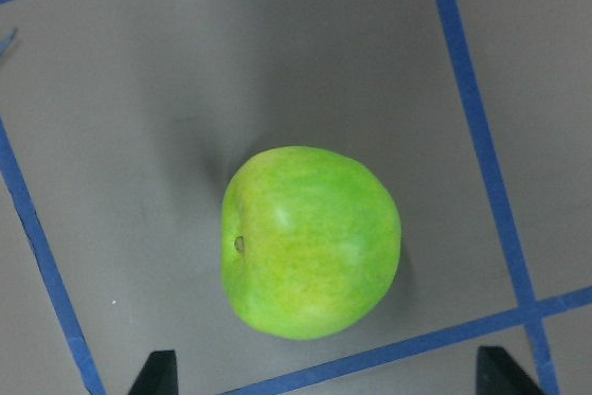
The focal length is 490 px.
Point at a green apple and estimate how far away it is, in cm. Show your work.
Position in the image: (311, 222)
Opposite edges: (310, 147), (310, 338)
Span in the image = 338 - 147 = 191 px
Physical span: about 7.6 cm
Distance from the camera = focal length * physical span / span in the image = 490 * 7.6 / 191 = 19.5 cm
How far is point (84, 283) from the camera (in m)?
0.260
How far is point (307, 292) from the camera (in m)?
0.183
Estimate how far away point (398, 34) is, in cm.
24.4
